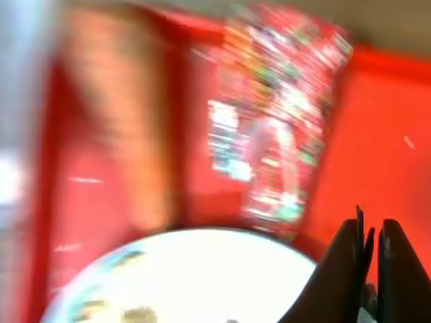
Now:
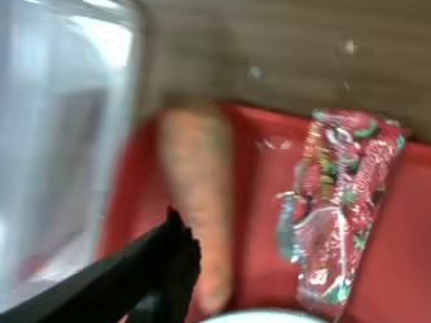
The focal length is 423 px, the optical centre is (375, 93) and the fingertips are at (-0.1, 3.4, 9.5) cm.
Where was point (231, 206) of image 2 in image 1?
[163, 119]
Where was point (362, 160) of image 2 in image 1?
[301, 66]
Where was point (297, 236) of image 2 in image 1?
[238, 152]
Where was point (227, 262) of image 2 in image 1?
[165, 179]
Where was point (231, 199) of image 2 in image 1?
[163, 112]
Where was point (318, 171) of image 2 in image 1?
[254, 80]
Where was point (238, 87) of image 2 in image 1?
out of view
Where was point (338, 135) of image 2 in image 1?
[272, 38]
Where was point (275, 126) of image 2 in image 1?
[205, 32]
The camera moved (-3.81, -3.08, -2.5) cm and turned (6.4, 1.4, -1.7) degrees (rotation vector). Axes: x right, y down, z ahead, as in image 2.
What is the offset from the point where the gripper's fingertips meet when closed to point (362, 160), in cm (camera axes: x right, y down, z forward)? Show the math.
In image 1: (301, 66)
Lens distortion: small
Without the rotation = (301, 66) rotated by (-6.4, -1.4, 1.7) degrees = (291, 111)
Parallax in x = 291 - 362 = -71 px
Pixels from centre = 291 - 375 = -84 px
Depth = (focal length * move right - pixels from centre * move ahead) / parallax = (423 * (-3.81) - (-84) * (-2.5)) / (-71) = (-1611.63 - 210) / (-71) = -1821.63 / (-71) = 25.7 cm
Right of the camera = (x - centre x) * depth / focal length = (362 - 375) * 25.7 / 423 = -0.8 cm
Down from the camera = (y - centre y) * depth / focal length = (160 - 93) * 25.7 / 423 = 4.1 cm
Offset = (right, down, depth) - fingertips = (-0.8, 4.1, 25.7) - (-0.1, 3.4, 9.5) = (-0.7, 0.7, 16.2) cm
Between the fingers? no
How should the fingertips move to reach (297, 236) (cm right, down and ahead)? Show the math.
In image 1: (238, 152)
Lens distortion: small
Without the rotation = (238, 152) rotated by (-6.4, -1.4, 1.7) degrees = (221, 197)
Parallax in x = 221 - 297 = -76 px
Pixels from centre = 221 - 375 = -154 px
Depth = (focal length * move right - pixels from centre * move ahead) / parallax = (423 * (-3.81) - (-154) * (-2.5)) / (-76) = (-1611.63 - 385) / (-76) = -1996.63 / (-76) = 26.3 cm
Right of the camera = (x - centre x) * depth / focal length = (297 - 375) * 26.3 / 423 = -4.8 cm
Down from the camera = (y - centre y) * depth / focal length = (236 - 93) * 26.3 / 423 = 8.9 cm
Offset = (right, down, depth) - fingertips = (-4.8, 8.9, 26.3) - (-0.1, 3.4, 9.5) = (-4.7, 5.5, 16.8) cm
Between the fingers? no
